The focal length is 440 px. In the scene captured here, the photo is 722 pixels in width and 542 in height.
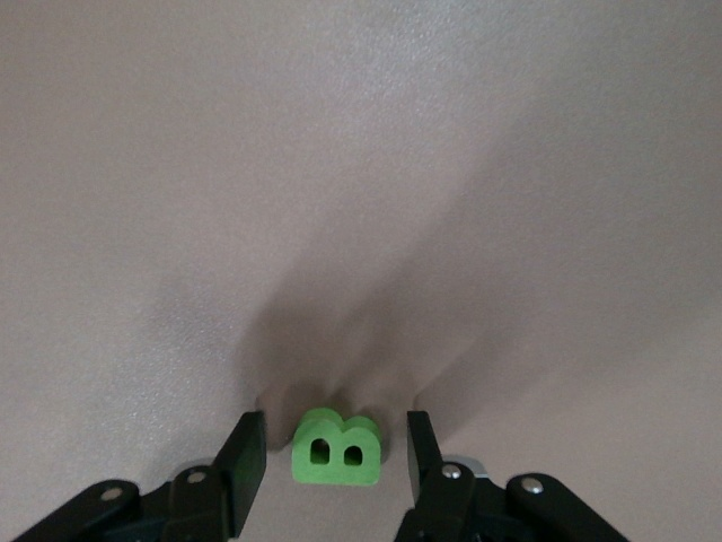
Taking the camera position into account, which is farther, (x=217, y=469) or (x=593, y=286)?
(x=593, y=286)

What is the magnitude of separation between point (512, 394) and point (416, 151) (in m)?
0.093

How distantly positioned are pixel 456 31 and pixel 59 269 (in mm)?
157

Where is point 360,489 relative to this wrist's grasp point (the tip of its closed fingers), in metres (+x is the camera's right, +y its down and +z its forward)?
(0.010, 0.022, 0.000)

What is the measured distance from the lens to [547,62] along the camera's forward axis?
0.462ft

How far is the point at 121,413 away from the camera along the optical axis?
160mm

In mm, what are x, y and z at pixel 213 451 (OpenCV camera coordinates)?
(-56, 66, 161)

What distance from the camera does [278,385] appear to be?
0.157m

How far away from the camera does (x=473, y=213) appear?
0.486 ft

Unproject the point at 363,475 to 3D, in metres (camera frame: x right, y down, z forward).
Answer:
(0.000, 0.072, 0.154)

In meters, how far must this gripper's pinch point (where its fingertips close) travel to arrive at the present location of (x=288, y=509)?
0.035

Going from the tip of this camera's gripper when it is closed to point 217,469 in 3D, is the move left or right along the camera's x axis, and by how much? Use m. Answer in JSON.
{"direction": "left", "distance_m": 0.029}

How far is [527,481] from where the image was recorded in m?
0.106

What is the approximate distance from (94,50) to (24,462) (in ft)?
0.494

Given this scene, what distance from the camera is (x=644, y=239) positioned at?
0.489 feet

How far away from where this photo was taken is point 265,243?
0.492ft

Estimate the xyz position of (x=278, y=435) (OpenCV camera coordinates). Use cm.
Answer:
(-3.1, 6.0, 16.0)

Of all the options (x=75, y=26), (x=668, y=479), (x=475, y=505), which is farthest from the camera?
(x=668, y=479)

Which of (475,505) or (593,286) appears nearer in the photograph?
(475,505)

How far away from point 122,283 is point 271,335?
5.5 centimetres

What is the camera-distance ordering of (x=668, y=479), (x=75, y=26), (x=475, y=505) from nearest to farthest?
(x=475, y=505)
(x=75, y=26)
(x=668, y=479)

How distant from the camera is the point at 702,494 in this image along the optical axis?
0.163 m

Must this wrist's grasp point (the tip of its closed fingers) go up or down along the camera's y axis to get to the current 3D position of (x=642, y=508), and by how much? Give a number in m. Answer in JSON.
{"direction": "down", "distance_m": 0.030}

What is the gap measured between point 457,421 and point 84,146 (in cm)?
16.2

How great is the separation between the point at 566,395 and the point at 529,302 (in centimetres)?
3.8

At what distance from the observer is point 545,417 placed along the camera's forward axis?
0.159 metres

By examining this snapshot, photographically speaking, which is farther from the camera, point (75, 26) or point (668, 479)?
point (668, 479)
